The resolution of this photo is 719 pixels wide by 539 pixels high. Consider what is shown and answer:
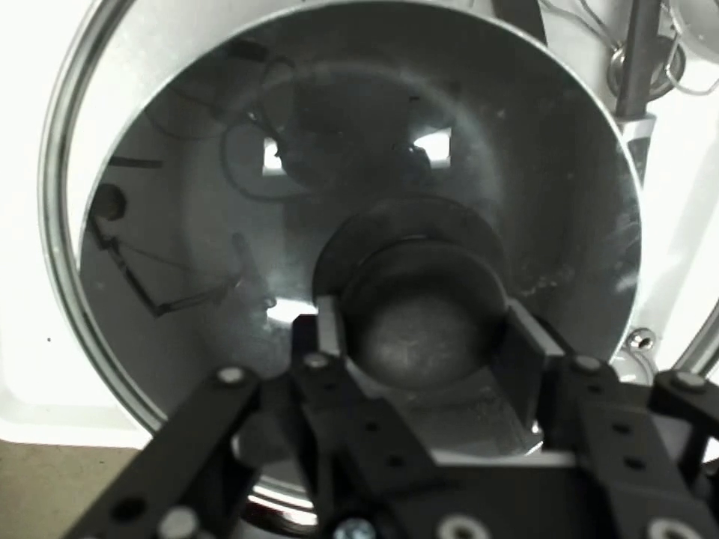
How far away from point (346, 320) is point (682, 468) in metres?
0.08

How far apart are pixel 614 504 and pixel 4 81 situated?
33.4cm

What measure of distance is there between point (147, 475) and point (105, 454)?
1.41 m

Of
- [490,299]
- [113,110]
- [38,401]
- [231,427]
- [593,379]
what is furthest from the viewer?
[38,401]

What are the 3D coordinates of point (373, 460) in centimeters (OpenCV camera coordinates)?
(0.2, 3.1, 8.9)

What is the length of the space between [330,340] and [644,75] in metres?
0.26

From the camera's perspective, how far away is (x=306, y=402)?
0.11 meters

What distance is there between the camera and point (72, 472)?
1.31 metres

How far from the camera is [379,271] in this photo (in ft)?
0.50

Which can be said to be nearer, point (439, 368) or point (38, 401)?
point (439, 368)

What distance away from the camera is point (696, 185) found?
1.198 ft

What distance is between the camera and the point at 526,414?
144 mm

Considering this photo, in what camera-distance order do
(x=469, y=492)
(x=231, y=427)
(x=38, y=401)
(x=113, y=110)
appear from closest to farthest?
(x=469, y=492)
(x=231, y=427)
(x=113, y=110)
(x=38, y=401)

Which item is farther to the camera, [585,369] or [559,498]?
[585,369]

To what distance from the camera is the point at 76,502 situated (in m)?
1.35

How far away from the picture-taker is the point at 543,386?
0.449 feet

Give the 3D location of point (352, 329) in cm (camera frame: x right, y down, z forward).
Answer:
(-0.2, 1.7, 15.6)

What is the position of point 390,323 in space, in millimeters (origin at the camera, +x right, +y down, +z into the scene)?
(8, 15, 154)

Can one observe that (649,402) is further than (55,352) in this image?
No

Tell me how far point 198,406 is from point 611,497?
0.07 m

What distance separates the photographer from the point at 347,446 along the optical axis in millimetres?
93

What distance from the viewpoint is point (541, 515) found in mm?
88

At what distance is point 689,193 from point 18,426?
0.46 metres
